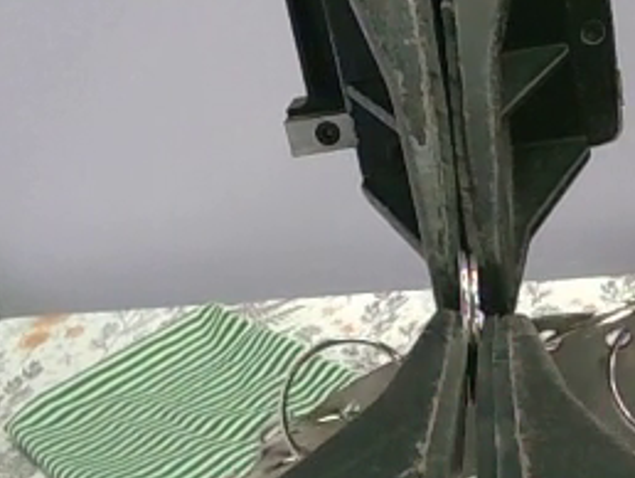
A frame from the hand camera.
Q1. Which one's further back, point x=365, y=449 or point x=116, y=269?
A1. point x=116, y=269

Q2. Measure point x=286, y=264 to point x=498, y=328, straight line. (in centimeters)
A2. 80.3 centimeters

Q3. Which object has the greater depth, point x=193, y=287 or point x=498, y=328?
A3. point x=193, y=287

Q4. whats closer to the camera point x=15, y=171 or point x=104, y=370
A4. point x=104, y=370

